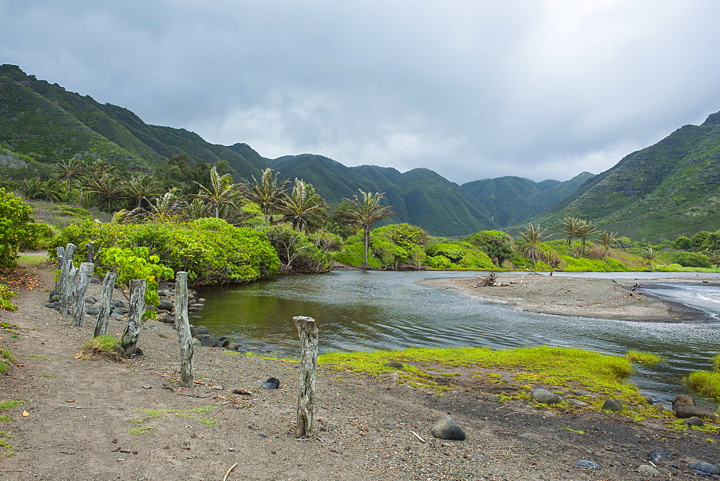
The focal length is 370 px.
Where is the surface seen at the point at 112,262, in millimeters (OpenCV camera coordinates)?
(-7030, 633, 10741)

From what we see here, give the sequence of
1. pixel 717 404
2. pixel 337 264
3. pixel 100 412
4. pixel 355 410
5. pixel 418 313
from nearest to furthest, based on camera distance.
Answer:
pixel 100 412 < pixel 355 410 < pixel 717 404 < pixel 418 313 < pixel 337 264

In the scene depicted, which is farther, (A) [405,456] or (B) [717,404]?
(B) [717,404]

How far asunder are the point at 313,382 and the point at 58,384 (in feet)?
14.0

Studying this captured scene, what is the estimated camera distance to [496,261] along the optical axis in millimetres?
74860

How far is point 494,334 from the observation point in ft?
51.2

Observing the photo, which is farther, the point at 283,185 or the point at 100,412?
the point at 283,185

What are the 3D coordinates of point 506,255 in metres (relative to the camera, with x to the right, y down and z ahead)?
(29.98, 2.99, 75.49)

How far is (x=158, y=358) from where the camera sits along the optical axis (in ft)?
29.6

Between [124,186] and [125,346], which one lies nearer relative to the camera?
[125,346]

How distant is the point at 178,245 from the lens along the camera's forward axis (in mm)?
27256

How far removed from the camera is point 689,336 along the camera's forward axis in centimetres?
1537

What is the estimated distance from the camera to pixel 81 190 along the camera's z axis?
212 feet

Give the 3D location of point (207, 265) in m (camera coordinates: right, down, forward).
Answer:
(-11.73, 1.95, 28.91)

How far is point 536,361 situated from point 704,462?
607 cm

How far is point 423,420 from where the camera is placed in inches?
262

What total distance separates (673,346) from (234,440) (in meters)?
16.0

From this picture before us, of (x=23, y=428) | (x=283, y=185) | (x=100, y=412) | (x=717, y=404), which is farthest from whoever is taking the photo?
(x=283, y=185)

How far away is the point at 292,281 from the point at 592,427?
32.1 meters

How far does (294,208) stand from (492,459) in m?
47.8

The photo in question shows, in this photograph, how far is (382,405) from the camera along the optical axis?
7316 mm

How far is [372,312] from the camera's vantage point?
2073 centimetres

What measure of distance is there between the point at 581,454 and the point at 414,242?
6539 centimetres
